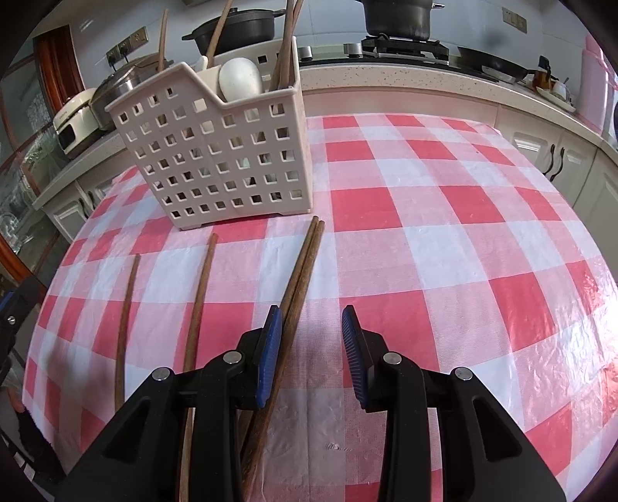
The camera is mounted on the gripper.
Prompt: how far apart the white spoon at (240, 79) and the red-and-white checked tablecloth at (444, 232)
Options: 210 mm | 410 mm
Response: 210 mm

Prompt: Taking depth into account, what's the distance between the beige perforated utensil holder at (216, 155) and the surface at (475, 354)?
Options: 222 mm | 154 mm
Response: 222 mm

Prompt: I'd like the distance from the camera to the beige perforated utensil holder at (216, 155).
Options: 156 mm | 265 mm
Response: 156 mm

